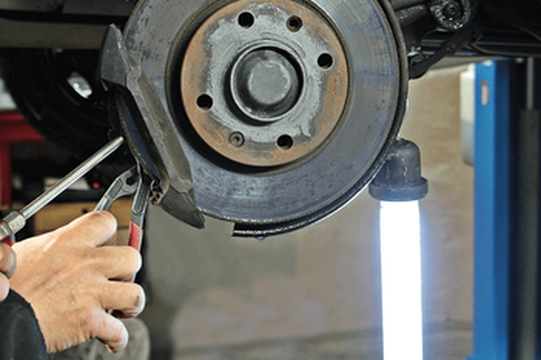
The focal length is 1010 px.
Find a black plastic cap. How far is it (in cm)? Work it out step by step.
Location: (399, 176)
Edge pixels: (390, 200), (412, 142)
Span in pixels = √((412 - 390)² + (200 - 142)²) = 62 px
True span ≈ 6.5 cm
Distance from the camera = focal length × true span / span in pixels = 1010 × 6.5 / 62 = 105.9 cm
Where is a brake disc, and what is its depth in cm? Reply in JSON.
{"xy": [272, 74], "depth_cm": 91.5}
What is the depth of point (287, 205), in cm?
94.3
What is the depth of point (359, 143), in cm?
95.6
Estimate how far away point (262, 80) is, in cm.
91.5
